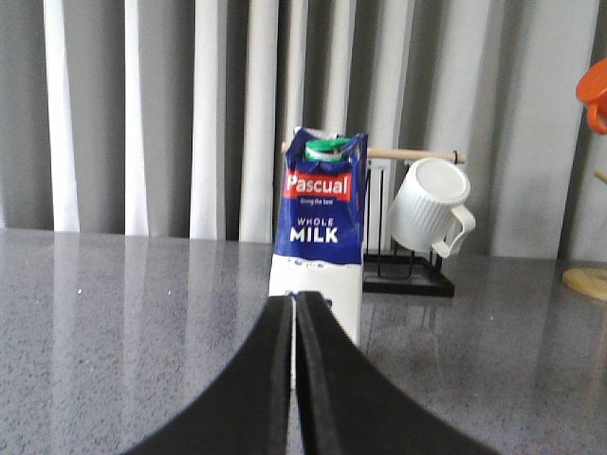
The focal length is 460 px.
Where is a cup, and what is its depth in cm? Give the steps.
Location: (432, 193)
Edge pixels: (416, 250), (456, 167)
Size in the image = sqrt((456 - 416)**2 + (250 - 167)**2) = 92 px
Actual size ~ 12.0 cm
Depth = focal length * actual size / size in the image = 460 * 12.0 / 92 = 60.0 cm
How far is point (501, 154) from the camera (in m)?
0.811
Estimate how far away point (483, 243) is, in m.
0.849
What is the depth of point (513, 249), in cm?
83.3
